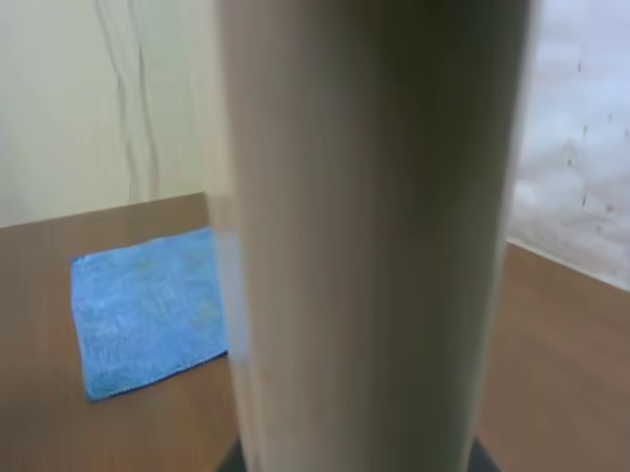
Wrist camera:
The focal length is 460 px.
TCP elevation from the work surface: 0.171 metres
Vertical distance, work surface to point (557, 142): 0.130 metres
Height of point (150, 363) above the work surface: 0.000 metres
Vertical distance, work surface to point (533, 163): 0.102 metres
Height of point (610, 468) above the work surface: 0.000 metres
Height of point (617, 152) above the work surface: 0.131 metres
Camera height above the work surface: 0.241 metres
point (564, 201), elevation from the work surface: 0.068 metres
